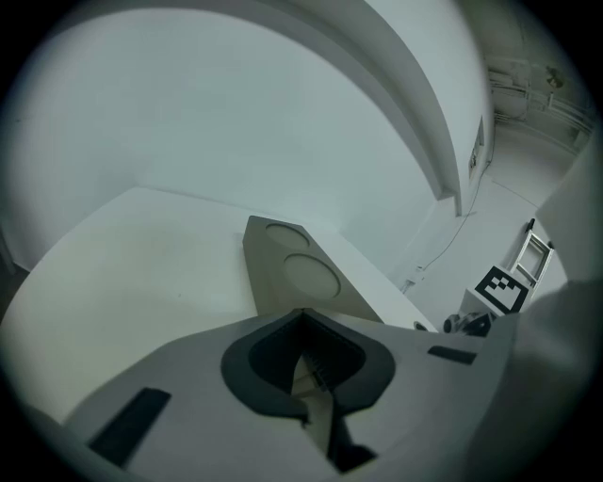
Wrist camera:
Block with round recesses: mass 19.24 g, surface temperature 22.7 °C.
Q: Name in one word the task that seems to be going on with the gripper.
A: Manipulation
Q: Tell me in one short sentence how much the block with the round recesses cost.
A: I can't tell from the photo how much it cost.
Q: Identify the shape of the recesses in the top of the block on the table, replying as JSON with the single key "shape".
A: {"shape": "circle"}
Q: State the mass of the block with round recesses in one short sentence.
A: The block's mass is 19.24 g.
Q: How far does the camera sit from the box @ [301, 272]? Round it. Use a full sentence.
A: The camera's distance to the box @ [301, 272] comes out to 7 inches.
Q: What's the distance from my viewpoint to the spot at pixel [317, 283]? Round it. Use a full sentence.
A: Looking through the camera, the spot at pixel [317, 283] is about 7 inches away.
